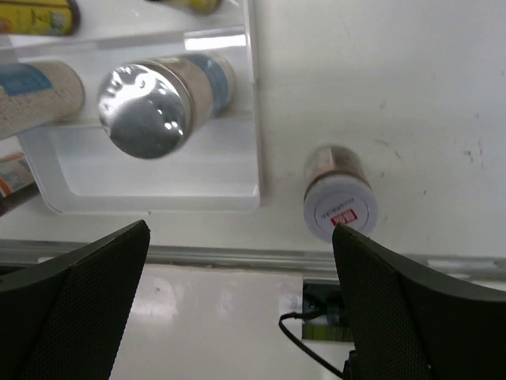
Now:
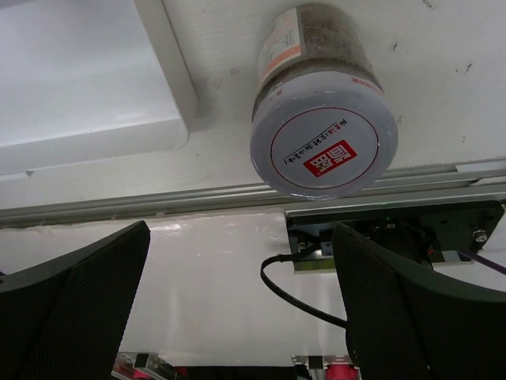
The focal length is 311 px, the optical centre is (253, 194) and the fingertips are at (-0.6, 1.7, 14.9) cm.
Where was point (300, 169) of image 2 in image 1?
[329, 222]
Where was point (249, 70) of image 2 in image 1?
[298, 174]
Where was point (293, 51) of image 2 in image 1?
[330, 166]
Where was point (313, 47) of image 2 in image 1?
[339, 166]
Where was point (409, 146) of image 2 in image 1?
[392, 238]
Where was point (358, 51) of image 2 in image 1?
[361, 171]
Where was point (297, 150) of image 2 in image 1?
[328, 211]
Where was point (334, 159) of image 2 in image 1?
[346, 219]
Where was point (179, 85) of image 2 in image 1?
[260, 177]
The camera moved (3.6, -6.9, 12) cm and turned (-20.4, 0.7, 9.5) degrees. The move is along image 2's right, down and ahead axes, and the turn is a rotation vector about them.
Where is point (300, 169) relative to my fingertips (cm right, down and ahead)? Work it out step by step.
In image 1: (329, 222)
Lens distortion: small
Without the rotation = (329, 222) rotated by (20.4, -0.7, -9.5) degrees = (322, 96)
Disparity in y = 96 - 169 = -73 px
Pixels from centre = 96 - 194 = -98 px
Depth = (focal length * move down - pixels from centre * move ahead) / disparity = (311 * (-6.9) - (-98) * 12) / (-73) = (-2145.9 - (-1176)) / (-73) = -969.9 / (-73) = 13.3 cm
Right of the camera = (x - centre x) * depth / focal length = (300 - 253) * 13.3 / 311 = 2.0 cm
Down from the camera = (y - centre y) * depth / focal length = (169 - 194) * 13.3 / 311 = -1.1 cm
From the fingertips = (right, down, depth) - fingertips = (2.0, -1.1, 13.3) - (-0.6, 1.7, 14.9) = (2.6, -2.8, -1.6) cm
Would the fingertips close on that exact spot? no
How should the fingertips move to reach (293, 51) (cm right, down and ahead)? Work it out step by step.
In image 1: (330, 166)
Lens distortion: small
Without the rotation = (330, 166) rotated by (20.4, -0.7, -9.5) degrees = (318, 32)
Disparity in x = 318 - 293 = 25 px
Pixels from centre = 318 - 253 = 65 px
Depth = (focal length * move right - pixels from centre * move ahead) / disparity = (311 * 3.6 - 65 * 12) / 25 = (1119.6 - 780) / 25 = 339.6 / 25 = 13.6 cm
Right of the camera = (x - centre x) * depth / focal length = (293 - 253) * 13.6 / 311 = 1.7 cm
Down from the camera = (y - centre y) * depth / focal length = (51 - 194) * 13.6 / 311 = -6.3 cm
From the fingertips = (right, down, depth) - fingertips = (1.7, -6.3, 13.6) - (-0.6, 1.7, 14.9) = (2.3, -8.0, -1.3) cm
Would the fingertips close on that exact spot? no
